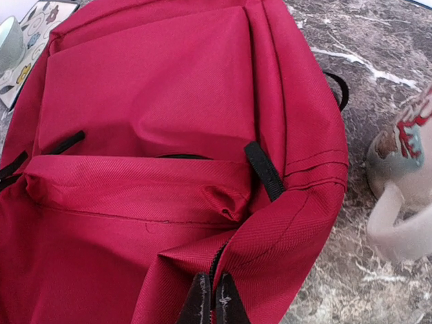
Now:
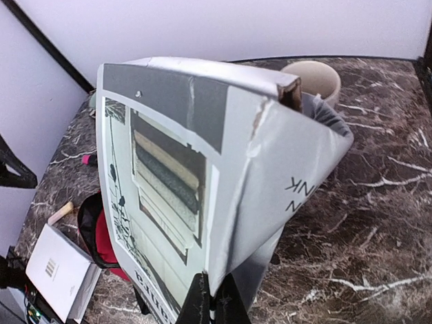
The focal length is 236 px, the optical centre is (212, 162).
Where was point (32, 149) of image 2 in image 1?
out of view
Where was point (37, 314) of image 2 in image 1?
out of view
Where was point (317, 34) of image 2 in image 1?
out of view
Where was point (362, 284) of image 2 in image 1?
out of view
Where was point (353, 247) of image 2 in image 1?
out of view
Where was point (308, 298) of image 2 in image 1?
out of view
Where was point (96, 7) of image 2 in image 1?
out of view
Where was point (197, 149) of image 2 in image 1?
out of view
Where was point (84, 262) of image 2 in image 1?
out of view
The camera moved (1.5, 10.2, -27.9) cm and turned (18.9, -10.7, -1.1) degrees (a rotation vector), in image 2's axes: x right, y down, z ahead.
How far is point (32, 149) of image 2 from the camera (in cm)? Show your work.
Same point in image 1: out of view, so can't triangulate
Estimated depth: about 70.3 cm
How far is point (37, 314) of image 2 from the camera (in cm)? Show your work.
Same point in image 1: out of view, so can't triangulate
Estimated depth: about 41.9 cm
